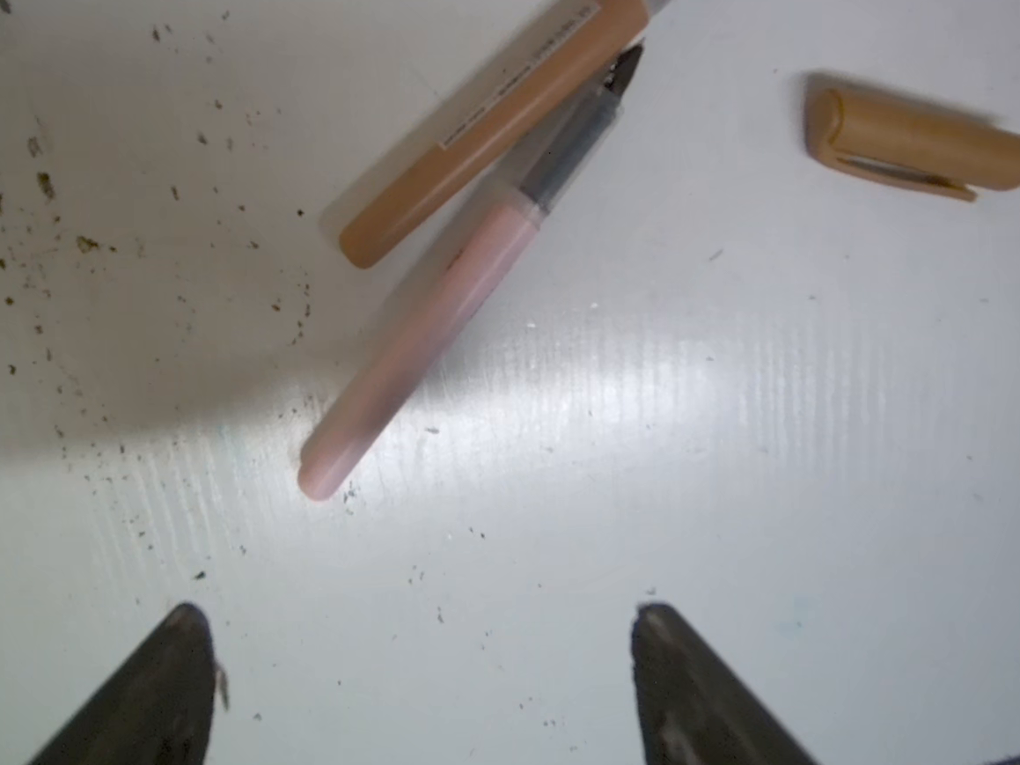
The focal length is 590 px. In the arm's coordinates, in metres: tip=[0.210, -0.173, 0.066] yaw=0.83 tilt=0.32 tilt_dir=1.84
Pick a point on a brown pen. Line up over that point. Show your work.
Brown pen: pixel (583, 46)
Where the gripper would land: (389, 474)
Error right in the picture ~ 0.042 m
Error up in the picture ~ 0.094 m
Picture right, in the arm's axes = (cos(yaw), sin(yaw)) = (cos(0.83), sin(0.83)) = (0.675, 0.738)
Picture up, in the arm's axes = (-sin(yaw), cos(yaw)) = (-0.738, 0.675)
Move = error right * picture right + error up * picture up = 0.042 * (0.675, 0.738) + 0.094 * (-0.738, 0.675) = (-0.041, 0.094) m
New position = tip + move = (0.210, -0.173) + (-0.041, 0.094) = (0.169, -0.079) m
Length of the move = sqrt((-0.041)**2 + 0.094**2) = 0.103 m
Lined up before the move (within 0.02 m)? 0.103 >= 0.02, so no
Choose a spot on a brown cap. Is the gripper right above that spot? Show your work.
Brown cap: pixel (894, 141)
Where the gripper would land: (389, 474)
Error right in the picture ~ 0.118 m
Error up in the picture ~ 0.075 m
Picture right, in the arm's axes = (cos(yaw), sin(yaw)) = (cos(0.83), sin(0.83)) = (0.675, 0.738)
Picture up, in the arm's axes = (-sin(yaw), cos(yaw)) = (-0.738, 0.675)
Move = error right * picture right + error up * picture up = 0.118 * (0.675, 0.738) + 0.075 * (-0.738, 0.675) = (0.024, 0.138) m
New position = tip + move = (0.210, -0.173) + (0.024, 0.138) = (0.234, -0.035) m
Length of the move = sqrt(0.024**2 + 0.138**2) = 0.140 m
Lined up (within 0.02 m)? 0.140 >= 0.02, so no
